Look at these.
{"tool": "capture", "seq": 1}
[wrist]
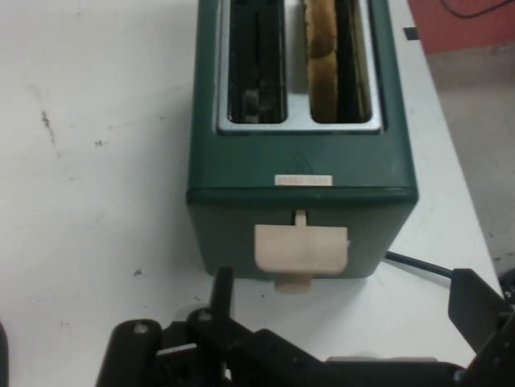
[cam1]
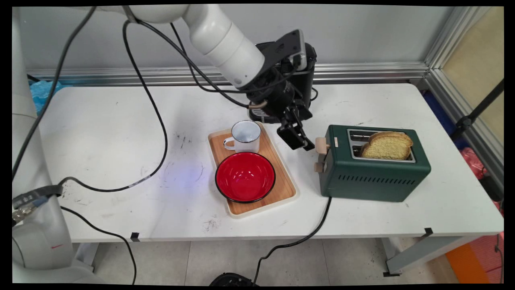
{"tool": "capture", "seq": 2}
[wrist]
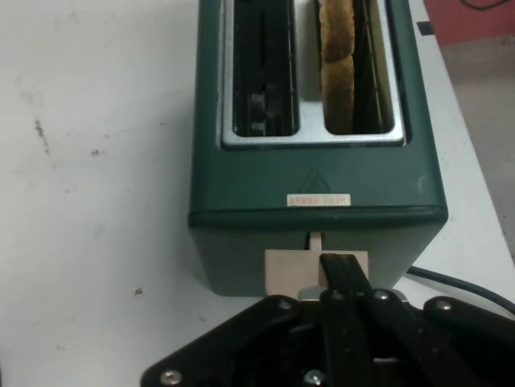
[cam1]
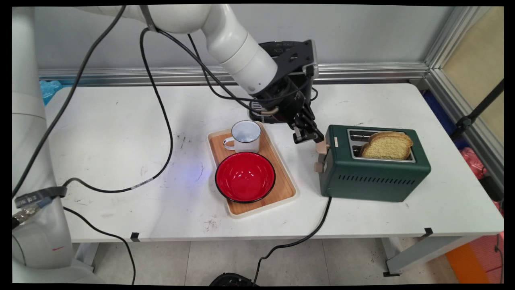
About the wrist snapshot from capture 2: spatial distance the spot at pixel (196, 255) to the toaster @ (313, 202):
18.2 centimetres
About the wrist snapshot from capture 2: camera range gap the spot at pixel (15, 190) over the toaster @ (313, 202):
19.1 centimetres
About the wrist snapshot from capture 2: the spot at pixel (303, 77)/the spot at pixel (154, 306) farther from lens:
the spot at pixel (154, 306)
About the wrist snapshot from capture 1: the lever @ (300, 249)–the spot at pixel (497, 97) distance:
115.4 centimetres
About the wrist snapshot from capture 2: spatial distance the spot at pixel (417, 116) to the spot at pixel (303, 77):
6.5 centimetres
